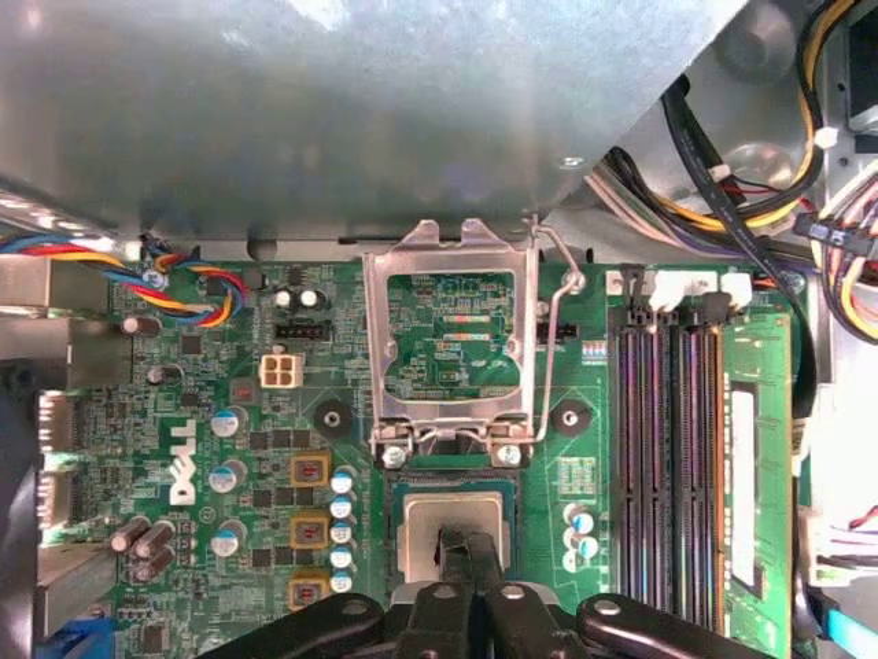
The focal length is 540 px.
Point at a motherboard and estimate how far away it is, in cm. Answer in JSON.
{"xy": [233, 479], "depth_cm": 16.2}
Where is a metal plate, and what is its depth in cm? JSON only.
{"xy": [196, 117], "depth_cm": 8.8}
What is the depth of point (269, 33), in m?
0.065
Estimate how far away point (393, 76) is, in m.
0.075
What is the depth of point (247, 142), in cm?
9.8
